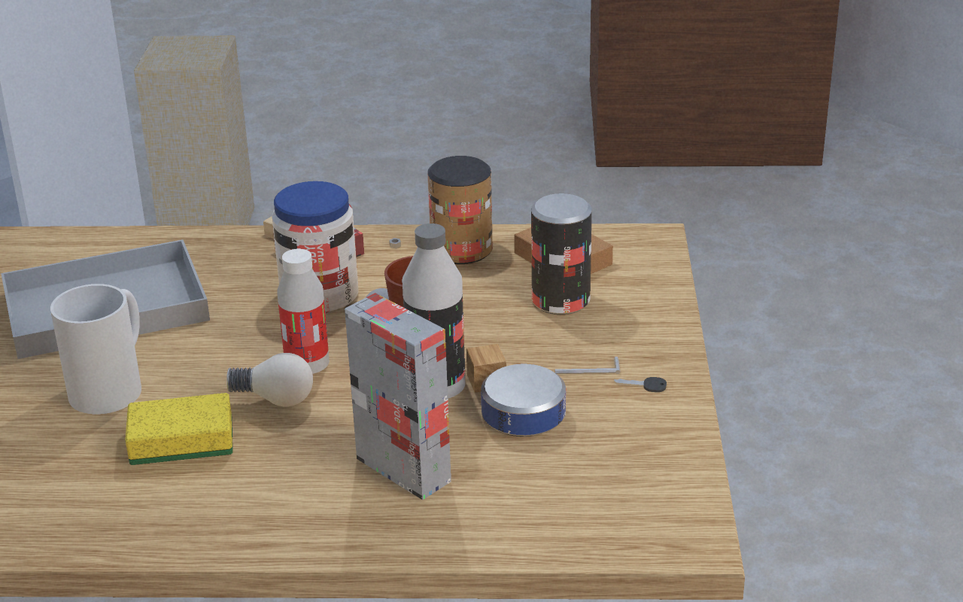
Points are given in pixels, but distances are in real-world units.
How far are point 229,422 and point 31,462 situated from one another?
19.7 cm

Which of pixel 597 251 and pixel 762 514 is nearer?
pixel 597 251

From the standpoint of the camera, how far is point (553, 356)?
1633 mm

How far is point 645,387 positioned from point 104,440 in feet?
1.80

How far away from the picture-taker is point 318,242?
1661 mm

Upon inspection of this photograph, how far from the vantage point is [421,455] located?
1.40 m

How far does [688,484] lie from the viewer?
1.44 m

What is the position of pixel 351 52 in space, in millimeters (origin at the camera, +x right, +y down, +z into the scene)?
(-409, -784, 4819)

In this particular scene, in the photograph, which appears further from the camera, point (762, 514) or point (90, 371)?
point (762, 514)

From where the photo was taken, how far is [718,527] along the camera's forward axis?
1389 millimetres

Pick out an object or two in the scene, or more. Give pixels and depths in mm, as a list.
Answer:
- jar (320, 233): 1656 mm
- bulb (274, 379): 1531 mm

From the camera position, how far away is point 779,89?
3.96 metres

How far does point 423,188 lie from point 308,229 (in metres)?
2.37

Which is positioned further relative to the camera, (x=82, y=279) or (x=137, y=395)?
(x=82, y=279)

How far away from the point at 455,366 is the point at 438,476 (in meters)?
0.16

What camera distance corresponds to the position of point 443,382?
138.9 centimetres

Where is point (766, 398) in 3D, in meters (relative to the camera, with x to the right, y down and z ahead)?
(0.591, 0.202, 3.174)

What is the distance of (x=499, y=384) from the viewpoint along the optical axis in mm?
1528
